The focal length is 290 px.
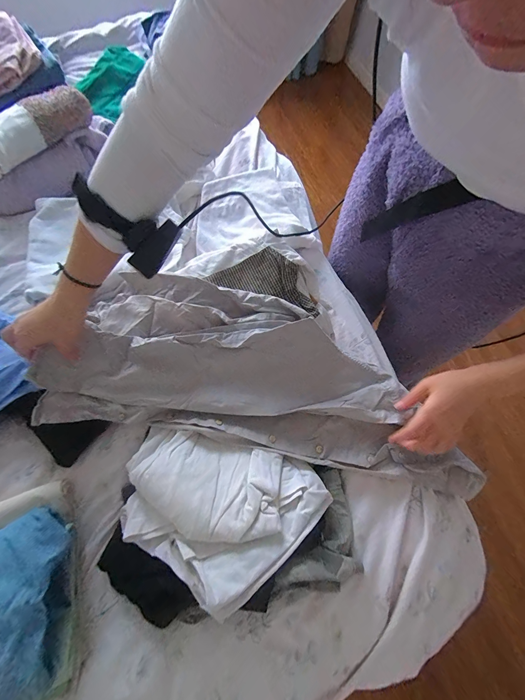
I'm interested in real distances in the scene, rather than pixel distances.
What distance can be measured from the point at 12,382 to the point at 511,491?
1627mm

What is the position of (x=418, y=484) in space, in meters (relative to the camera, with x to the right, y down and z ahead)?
(0.245, 0.212, 0.463)

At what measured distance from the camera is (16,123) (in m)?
0.62

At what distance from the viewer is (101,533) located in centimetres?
45.5

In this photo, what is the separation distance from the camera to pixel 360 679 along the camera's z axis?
1.350ft

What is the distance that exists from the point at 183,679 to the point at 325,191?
201.8 cm

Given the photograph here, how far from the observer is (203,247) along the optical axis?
64.3 cm

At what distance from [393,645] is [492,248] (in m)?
0.57

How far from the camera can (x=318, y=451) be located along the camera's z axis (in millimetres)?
470

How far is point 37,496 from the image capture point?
455mm

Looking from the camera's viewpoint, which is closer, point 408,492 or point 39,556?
point 39,556

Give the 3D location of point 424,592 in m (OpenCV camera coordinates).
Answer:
(0.228, 0.342, 0.416)

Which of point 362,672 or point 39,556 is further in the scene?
point 362,672

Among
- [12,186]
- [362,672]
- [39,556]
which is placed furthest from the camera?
[12,186]

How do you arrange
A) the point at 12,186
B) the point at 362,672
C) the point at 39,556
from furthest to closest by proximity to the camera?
the point at 12,186, the point at 362,672, the point at 39,556

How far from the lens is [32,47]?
2.692 feet

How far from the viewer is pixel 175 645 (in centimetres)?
39.9

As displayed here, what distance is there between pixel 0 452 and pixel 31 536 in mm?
193

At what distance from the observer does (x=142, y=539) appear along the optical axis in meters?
0.41

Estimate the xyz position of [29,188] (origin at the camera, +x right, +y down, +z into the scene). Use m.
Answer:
(-0.532, -0.368, 0.673)

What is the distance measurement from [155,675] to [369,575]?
31.0cm

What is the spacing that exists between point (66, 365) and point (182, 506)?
0.27 m

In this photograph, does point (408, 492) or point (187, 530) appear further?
point (408, 492)
